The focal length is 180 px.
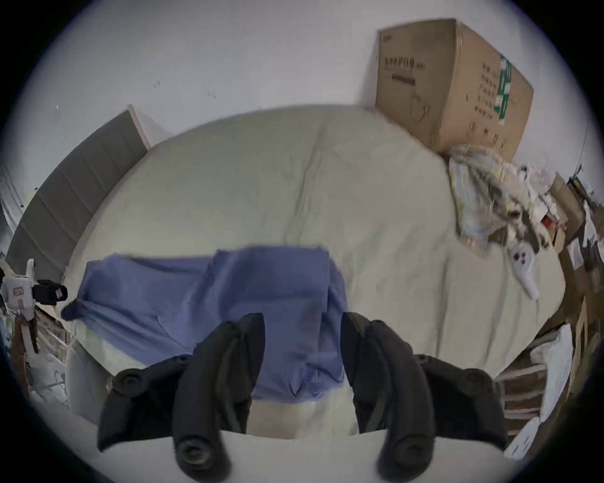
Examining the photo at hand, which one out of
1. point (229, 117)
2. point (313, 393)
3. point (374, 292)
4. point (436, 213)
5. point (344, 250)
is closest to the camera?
point (313, 393)

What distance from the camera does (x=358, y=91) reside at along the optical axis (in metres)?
0.732

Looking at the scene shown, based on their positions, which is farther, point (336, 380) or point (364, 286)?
point (364, 286)

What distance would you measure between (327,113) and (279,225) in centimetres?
66.2

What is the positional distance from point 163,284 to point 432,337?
393 millimetres

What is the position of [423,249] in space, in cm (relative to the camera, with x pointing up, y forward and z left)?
(-1.3, 24.0, -19.1)

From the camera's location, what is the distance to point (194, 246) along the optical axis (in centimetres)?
27.0

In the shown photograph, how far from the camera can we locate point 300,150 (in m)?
0.428

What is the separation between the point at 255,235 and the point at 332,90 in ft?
3.181

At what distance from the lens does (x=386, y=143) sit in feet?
1.469

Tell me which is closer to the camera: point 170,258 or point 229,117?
point 170,258

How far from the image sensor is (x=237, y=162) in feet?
1.375

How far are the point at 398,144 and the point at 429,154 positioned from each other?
111 mm

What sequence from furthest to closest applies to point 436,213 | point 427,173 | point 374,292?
point 427,173 → point 436,213 → point 374,292

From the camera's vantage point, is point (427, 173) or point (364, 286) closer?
point (364, 286)

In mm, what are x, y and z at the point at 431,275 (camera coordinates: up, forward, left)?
(-49, 214, -190)

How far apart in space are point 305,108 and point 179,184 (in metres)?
0.697

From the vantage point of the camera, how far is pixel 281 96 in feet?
2.495

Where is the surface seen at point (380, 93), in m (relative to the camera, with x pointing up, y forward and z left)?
(0.804, 0.683, -0.424)

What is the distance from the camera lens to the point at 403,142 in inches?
18.07

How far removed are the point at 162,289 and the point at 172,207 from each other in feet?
0.698

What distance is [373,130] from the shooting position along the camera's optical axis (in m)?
0.508

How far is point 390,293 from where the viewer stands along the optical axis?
207mm
